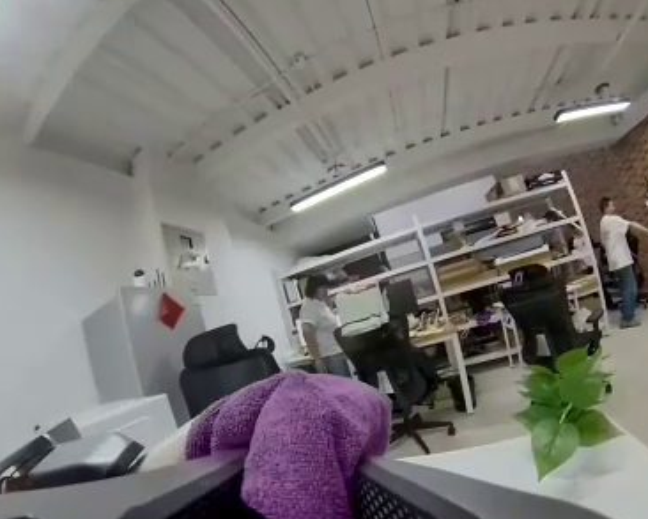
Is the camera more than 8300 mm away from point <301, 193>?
No
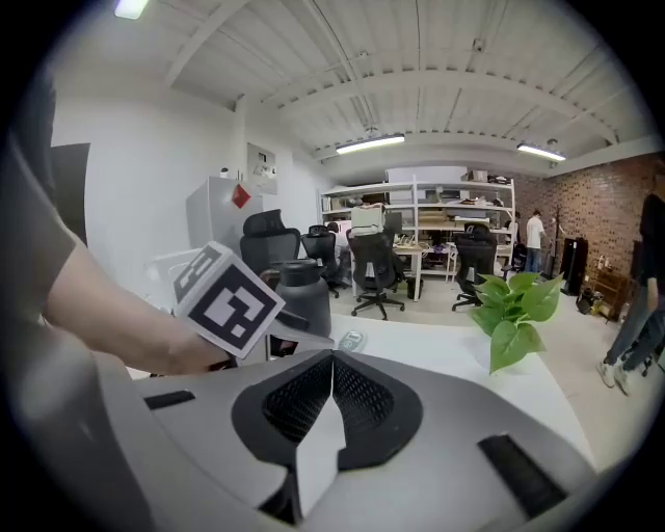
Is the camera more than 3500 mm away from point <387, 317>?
No
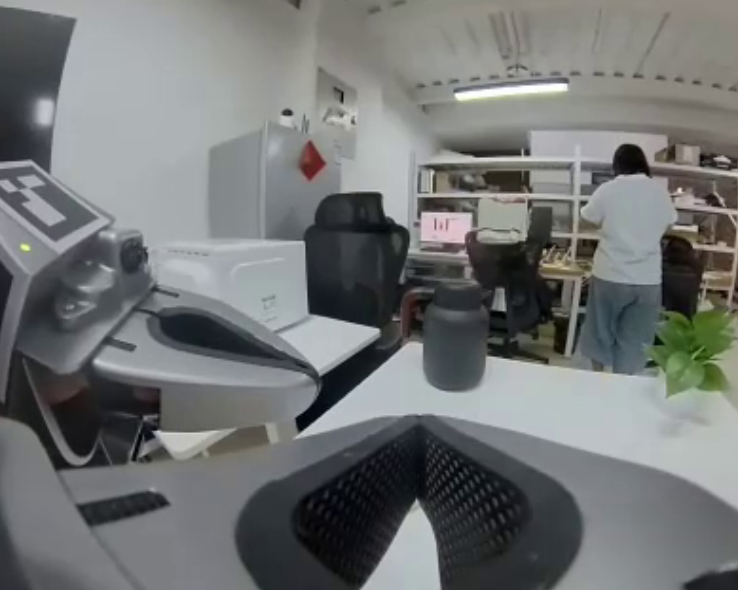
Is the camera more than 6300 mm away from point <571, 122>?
No
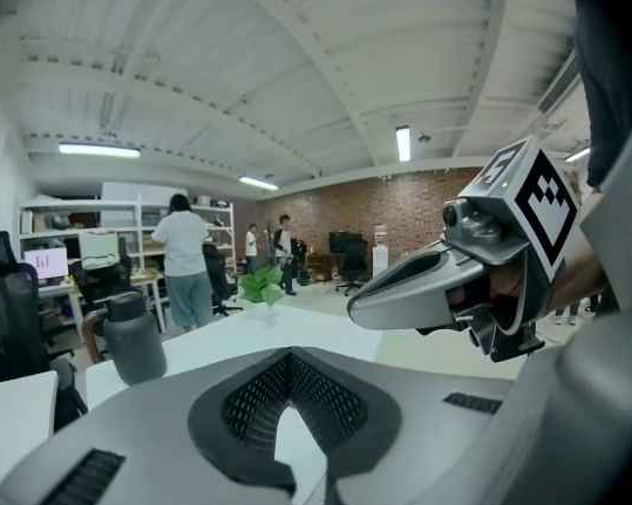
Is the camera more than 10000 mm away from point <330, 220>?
No
